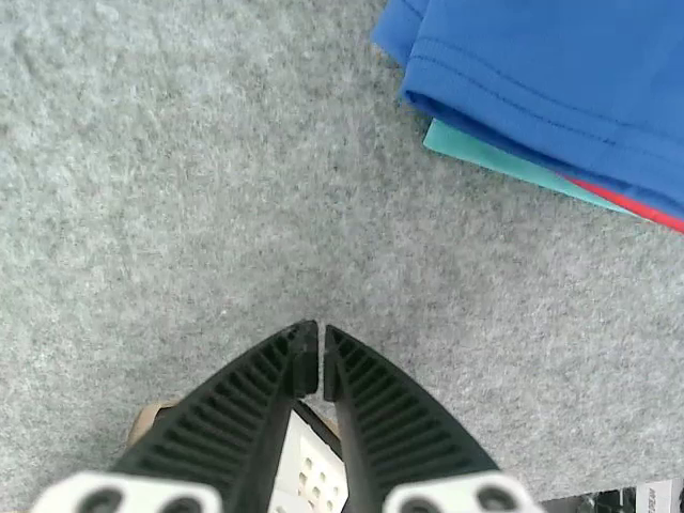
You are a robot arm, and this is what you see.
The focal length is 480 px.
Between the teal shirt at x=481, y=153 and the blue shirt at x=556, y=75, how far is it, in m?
0.049
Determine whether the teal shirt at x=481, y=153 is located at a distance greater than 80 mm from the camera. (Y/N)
Y.
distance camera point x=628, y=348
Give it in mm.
250
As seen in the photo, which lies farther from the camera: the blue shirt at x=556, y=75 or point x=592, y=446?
point x=592, y=446
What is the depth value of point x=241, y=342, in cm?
23.7
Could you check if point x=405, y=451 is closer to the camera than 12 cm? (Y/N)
Y.
